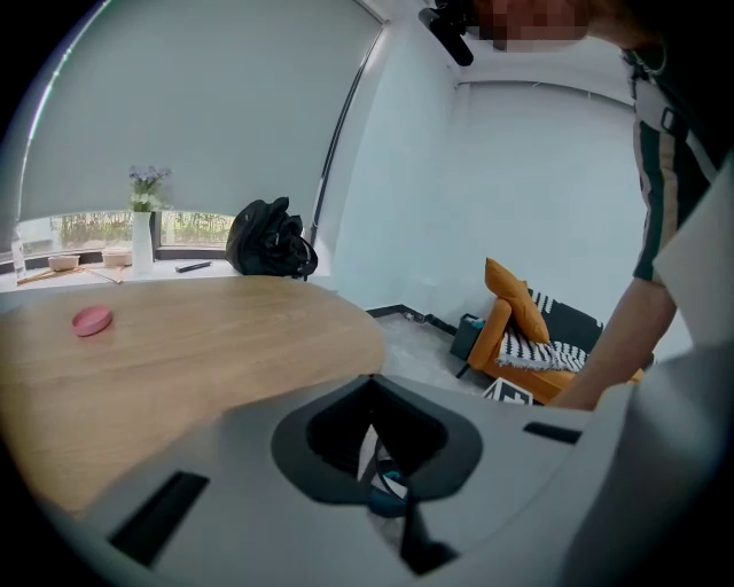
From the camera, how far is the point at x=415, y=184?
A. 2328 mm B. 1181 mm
B
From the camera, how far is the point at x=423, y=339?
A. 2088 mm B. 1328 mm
B
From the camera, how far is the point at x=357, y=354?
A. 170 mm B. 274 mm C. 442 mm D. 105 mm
B
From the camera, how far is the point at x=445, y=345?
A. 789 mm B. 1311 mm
B
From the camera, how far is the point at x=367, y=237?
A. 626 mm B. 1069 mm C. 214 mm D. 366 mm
B
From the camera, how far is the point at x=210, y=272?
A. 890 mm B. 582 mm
B
